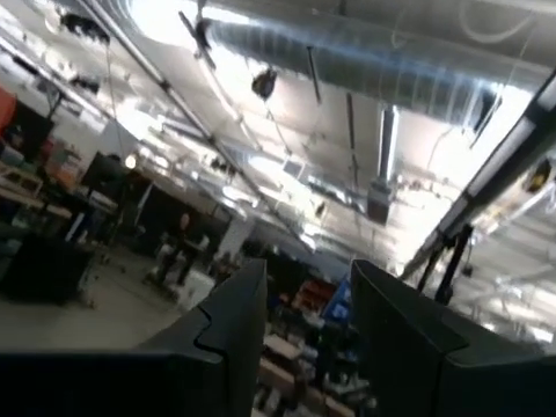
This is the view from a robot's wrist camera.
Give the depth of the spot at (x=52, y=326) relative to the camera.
about 119.4 inches

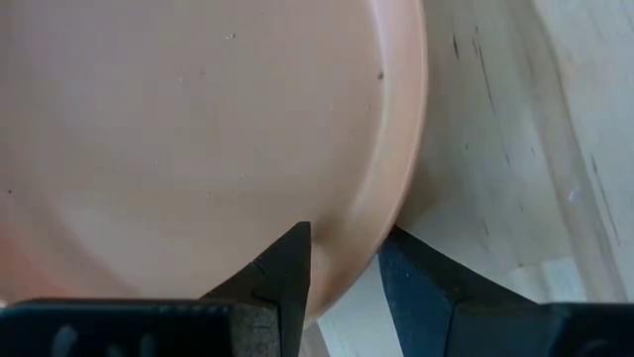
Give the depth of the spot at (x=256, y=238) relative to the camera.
about 4.6 inches

